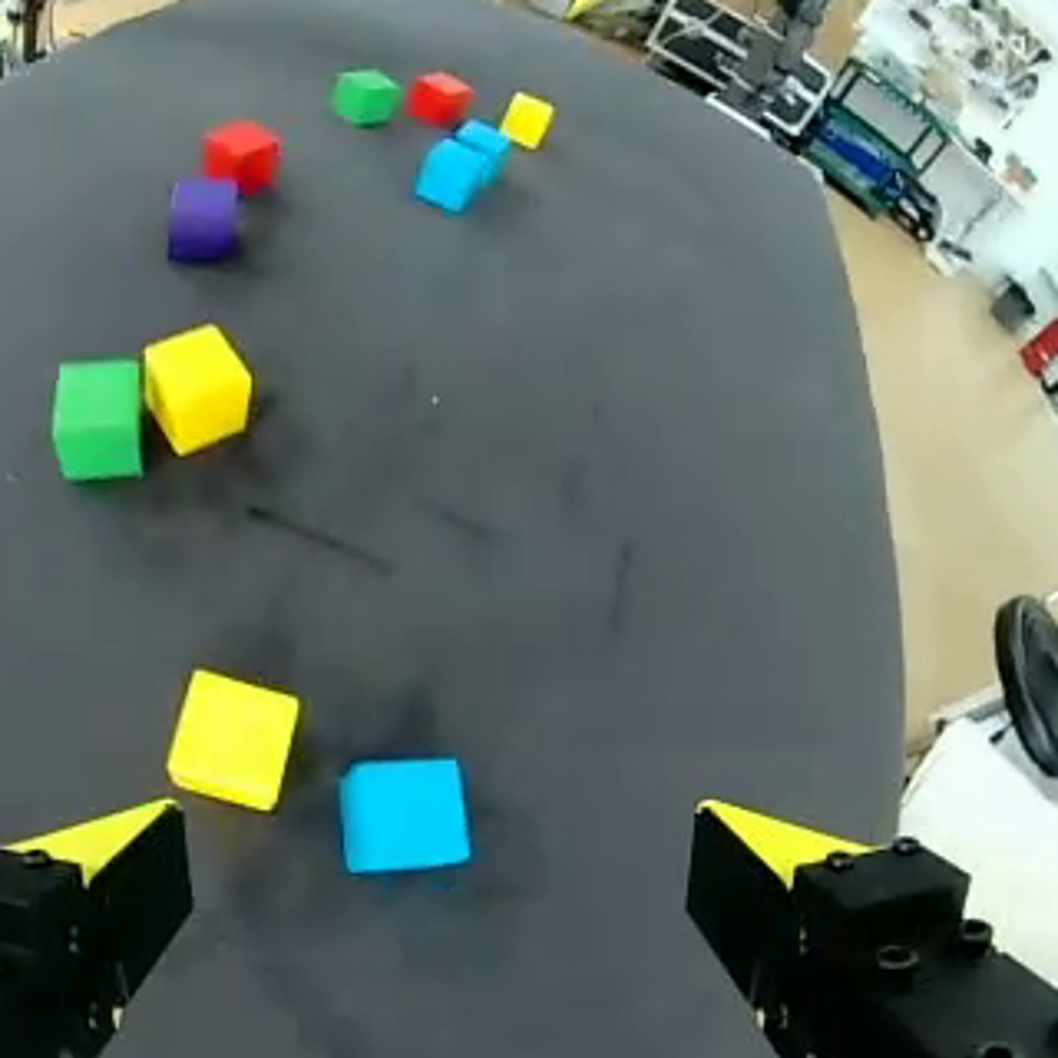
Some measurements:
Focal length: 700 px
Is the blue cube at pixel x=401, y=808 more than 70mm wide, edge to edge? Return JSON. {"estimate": false}
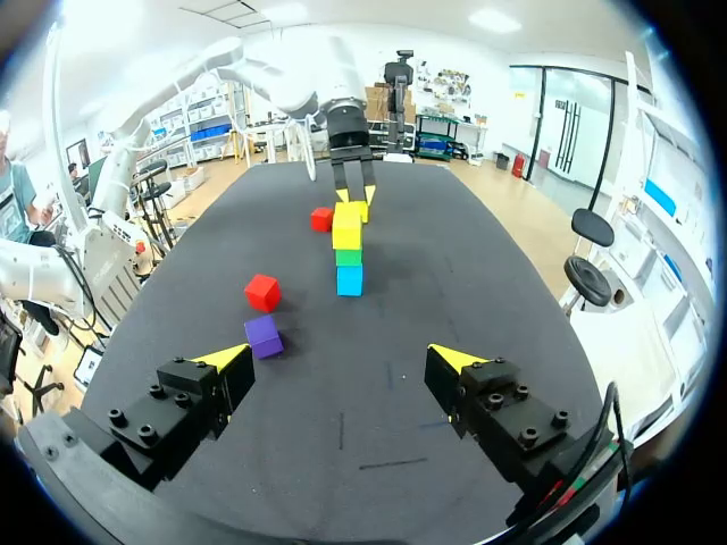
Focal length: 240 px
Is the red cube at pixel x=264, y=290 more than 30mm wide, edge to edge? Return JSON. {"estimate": true}
